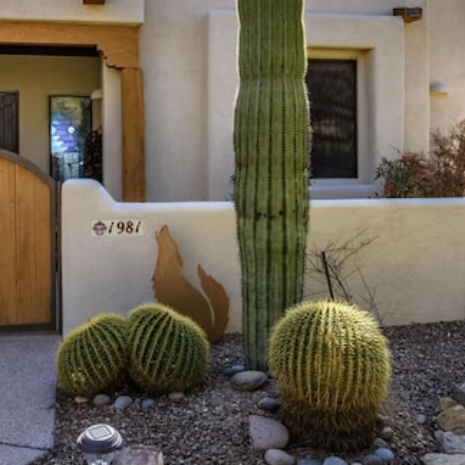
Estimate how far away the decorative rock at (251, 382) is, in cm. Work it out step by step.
Endpoints: (230, 380), (267, 380)
Real size ≈ 28.9 cm
Size in the image = 267 - 230 = 37 px
Focal length ≈ 630 px
Distance = focal length * real size / size in the image = 630 * 28.9 / 37 = 492.1 cm
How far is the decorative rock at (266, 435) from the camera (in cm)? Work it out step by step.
Endpoints: (248, 434), (289, 434)
Real size ≈ 26.1 cm
Size in the image = 289 - 248 = 41 px
Distance = focal length * real size / size in the image = 630 * 26.1 / 41 = 401.0 cm
